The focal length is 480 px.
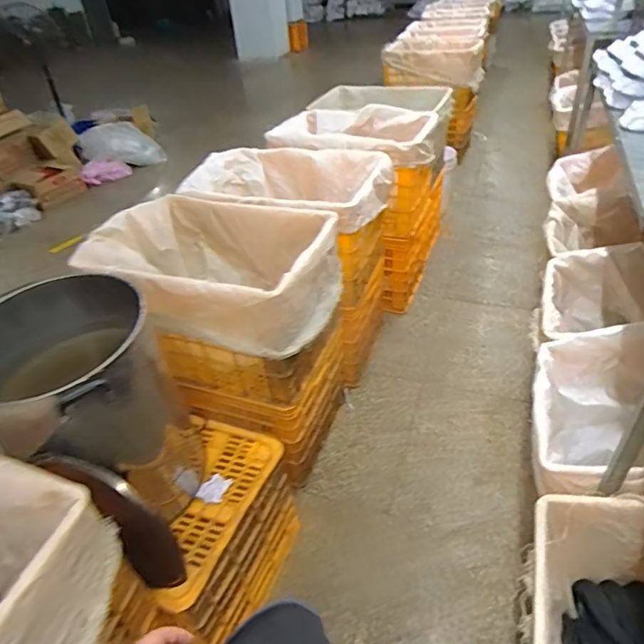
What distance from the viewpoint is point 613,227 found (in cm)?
204.9

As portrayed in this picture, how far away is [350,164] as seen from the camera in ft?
6.153

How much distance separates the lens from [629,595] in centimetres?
109.9

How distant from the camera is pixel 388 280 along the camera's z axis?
2.278 m

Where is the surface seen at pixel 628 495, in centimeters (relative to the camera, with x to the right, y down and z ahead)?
(64.2, 36.3, 100.7)

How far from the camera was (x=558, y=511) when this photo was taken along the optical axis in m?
1.053

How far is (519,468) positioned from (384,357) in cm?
70.5

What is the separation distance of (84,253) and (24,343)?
0.376 m

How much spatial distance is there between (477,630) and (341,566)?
40.3 cm

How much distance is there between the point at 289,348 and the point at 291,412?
254 millimetres

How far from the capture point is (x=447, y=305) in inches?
96.27

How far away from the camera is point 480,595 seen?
4.375 feet

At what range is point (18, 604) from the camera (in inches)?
25.19

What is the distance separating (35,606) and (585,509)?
1.030m

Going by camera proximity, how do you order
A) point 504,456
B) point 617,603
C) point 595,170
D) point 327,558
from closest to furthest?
point 617,603, point 327,558, point 504,456, point 595,170

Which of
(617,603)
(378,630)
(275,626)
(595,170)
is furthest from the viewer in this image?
(595,170)

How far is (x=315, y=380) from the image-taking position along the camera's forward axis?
1575mm

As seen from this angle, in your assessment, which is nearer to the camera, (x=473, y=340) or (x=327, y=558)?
(x=327, y=558)

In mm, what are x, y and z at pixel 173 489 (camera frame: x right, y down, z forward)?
(-370, 418, 1198)

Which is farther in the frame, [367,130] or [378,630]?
[367,130]

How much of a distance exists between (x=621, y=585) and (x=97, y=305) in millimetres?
1393

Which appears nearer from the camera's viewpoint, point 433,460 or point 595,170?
point 433,460

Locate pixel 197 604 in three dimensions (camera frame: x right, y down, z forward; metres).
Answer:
(-0.270, 0.613, 1.043)
